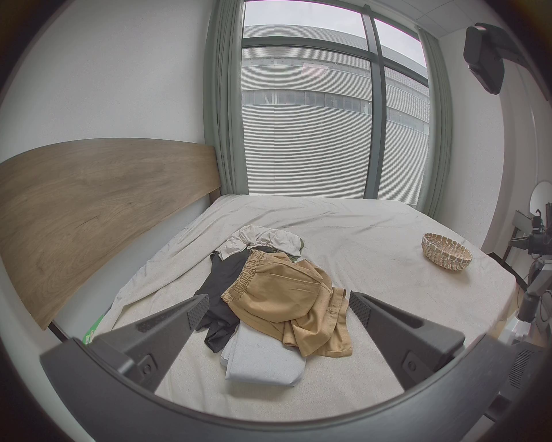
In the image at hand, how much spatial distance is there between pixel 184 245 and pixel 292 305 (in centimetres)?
54.3

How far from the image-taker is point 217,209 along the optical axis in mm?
1006

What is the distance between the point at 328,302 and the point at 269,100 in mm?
1602

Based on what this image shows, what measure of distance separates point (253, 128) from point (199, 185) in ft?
2.540

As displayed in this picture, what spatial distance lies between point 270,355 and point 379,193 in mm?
1775

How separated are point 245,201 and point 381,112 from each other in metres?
1.606

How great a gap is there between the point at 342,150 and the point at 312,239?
1.171 m

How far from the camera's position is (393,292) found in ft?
1.222

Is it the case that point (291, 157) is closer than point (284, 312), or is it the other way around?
point (284, 312)

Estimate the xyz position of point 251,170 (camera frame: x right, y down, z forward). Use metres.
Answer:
(-0.241, -0.502, 1.431)

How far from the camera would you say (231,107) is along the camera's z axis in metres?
1.063

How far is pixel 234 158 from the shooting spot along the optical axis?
49.98 inches

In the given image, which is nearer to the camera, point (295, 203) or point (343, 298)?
point (343, 298)

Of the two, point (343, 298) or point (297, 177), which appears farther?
point (297, 177)

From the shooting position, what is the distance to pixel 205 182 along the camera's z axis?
106.4 cm

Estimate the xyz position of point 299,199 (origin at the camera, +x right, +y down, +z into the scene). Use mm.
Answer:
(219, -193, 1327)

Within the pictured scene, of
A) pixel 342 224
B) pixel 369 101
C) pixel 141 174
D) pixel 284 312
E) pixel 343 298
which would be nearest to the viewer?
pixel 284 312

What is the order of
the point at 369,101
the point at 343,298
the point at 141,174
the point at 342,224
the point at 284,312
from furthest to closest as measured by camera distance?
the point at 369,101
the point at 342,224
the point at 141,174
the point at 343,298
the point at 284,312

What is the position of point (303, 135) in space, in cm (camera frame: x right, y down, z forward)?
(27.3, -81.7, 130.6)

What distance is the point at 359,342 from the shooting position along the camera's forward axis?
25.4 centimetres

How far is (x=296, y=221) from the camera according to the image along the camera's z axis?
849 mm

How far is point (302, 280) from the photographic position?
31.4cm

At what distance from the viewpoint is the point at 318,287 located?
0.324m
